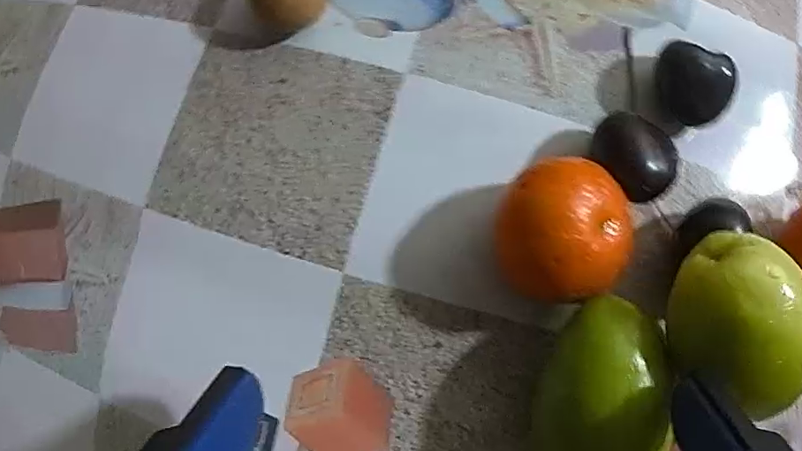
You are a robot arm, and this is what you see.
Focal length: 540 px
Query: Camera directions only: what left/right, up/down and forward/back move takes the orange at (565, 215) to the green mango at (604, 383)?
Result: right: 8 mm / down: 38 mm / back: 9 mm
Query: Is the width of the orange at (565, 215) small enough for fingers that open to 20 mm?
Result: no
